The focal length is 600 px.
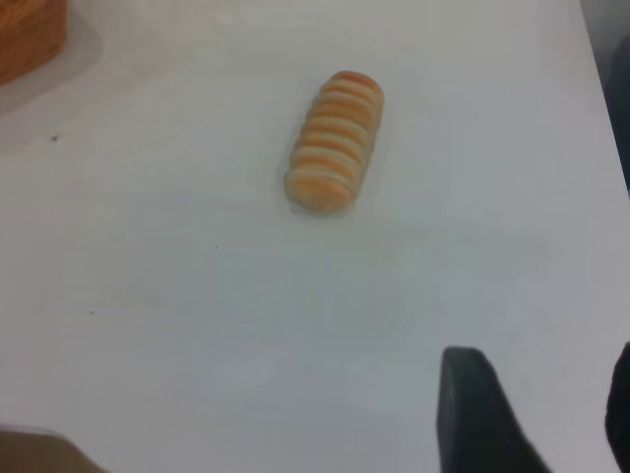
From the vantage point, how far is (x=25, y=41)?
514 mm

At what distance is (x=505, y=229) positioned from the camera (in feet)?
1.692

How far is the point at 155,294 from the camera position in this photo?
0.458 m

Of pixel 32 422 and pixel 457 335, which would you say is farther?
pixel 457 335

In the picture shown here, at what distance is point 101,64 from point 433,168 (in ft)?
1.072

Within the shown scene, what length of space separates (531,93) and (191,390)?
43.4 centimetres

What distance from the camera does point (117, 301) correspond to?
452 millimetres

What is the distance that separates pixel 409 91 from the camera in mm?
590

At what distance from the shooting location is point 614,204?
0.540m

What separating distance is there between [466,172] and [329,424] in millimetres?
261

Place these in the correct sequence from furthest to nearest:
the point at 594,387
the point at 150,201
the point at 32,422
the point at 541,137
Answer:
the point at 541,137 → the point at 150,201 → the point at 594,387 → the point at 32,422

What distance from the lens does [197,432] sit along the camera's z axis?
1.342 feet

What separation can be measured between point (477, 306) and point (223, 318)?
19.9 centimetres

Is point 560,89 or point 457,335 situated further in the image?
point 560,89

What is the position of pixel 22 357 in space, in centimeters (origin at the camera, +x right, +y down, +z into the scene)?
(-20.2, 8.2, 42.5)

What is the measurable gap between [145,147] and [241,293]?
16.6cm

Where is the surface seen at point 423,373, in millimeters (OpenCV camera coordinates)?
(84, 98, 443)

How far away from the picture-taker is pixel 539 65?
62.4 cm

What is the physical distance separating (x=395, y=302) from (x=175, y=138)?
0.793 ft

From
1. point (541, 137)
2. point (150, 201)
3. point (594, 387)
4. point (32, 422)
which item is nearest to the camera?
point (32, 422)

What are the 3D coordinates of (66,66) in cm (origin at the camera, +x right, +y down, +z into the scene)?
(-22.9, -16.4, 56.8)

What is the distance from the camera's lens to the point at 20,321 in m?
0.438

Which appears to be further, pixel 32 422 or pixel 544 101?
pixel 544 101
